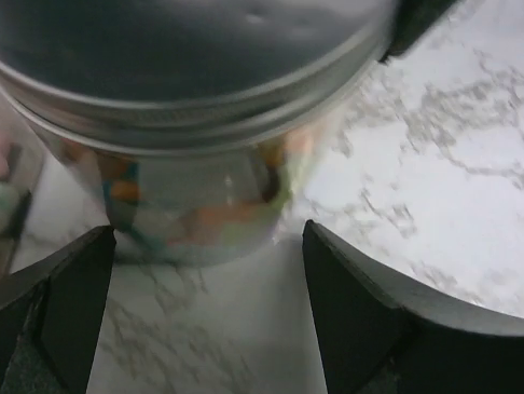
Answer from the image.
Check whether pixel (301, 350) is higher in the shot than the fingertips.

Nope.

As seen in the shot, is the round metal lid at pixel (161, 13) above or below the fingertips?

Above.

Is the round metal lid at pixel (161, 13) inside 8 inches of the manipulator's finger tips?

Yep.

